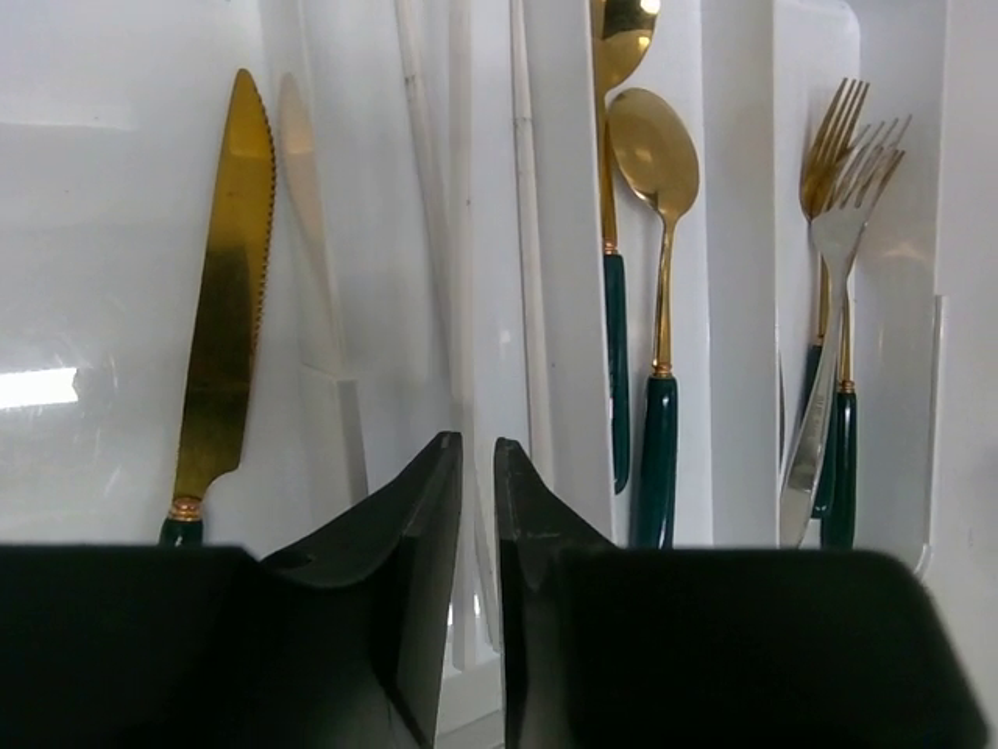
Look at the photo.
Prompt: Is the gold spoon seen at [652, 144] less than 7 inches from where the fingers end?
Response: Yep

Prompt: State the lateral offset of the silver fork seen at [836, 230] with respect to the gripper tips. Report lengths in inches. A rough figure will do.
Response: Right 6 inches

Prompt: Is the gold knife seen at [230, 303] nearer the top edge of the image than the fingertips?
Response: Yep

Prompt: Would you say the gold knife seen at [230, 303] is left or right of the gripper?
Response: Left

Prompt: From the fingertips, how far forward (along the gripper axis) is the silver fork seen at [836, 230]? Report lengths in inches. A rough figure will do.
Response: 6 inches

